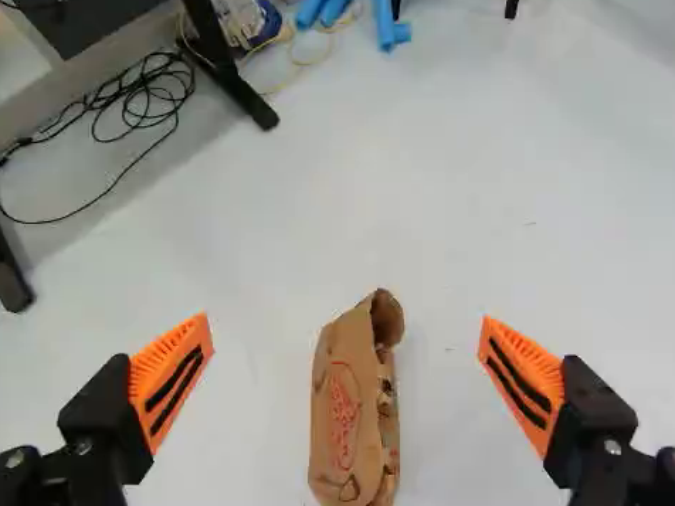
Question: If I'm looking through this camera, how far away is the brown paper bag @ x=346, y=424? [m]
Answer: About 0.568m

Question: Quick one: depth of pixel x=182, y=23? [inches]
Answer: About 50.7in

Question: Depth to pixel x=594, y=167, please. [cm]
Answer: About 96.6cm

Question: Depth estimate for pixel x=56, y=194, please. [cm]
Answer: About 109.4cm

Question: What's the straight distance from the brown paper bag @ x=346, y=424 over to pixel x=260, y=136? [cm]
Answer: About 90.8cm

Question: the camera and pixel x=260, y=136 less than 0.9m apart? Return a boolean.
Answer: False

